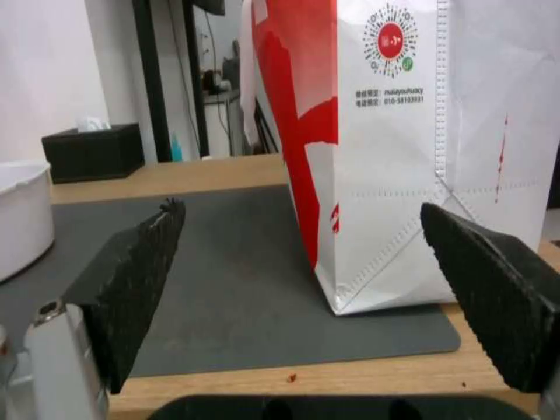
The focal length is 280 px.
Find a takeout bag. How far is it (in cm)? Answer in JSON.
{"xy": [399, 105], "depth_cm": 24.7}
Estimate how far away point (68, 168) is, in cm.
73.9
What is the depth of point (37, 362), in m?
0.059
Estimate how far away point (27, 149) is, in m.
0.851
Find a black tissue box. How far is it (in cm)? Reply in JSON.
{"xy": [105, 153], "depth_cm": 73.2}
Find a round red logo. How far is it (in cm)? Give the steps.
Position in the image: (389, 39)
Edges: (377, 41), (402, 41)
Apparent span = 402 - 377 = 25 px
Physical span ≈ 2.1 cm
Distance from the camera = focal length · physical span / apparent span = 280 · 2.1 / 25 = 23.5 cm
